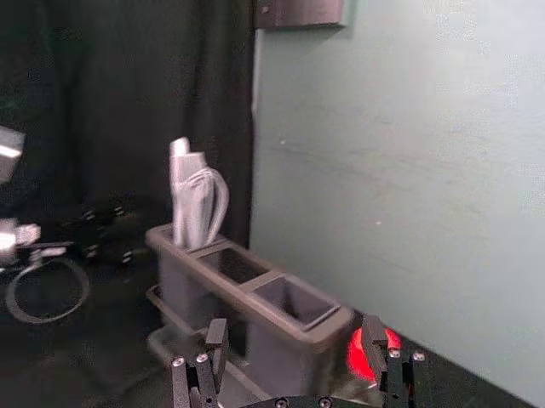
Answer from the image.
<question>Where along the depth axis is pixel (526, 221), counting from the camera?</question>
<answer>60.8 cm</answer>
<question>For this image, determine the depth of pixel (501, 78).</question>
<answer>59.1 cm</answer>
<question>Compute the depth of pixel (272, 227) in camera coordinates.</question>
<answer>104.9 cm</answer>
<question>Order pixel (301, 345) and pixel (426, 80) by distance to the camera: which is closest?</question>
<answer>Pixel (301, 345)</answer>
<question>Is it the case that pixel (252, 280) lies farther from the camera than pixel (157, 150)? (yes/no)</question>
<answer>No</answer>
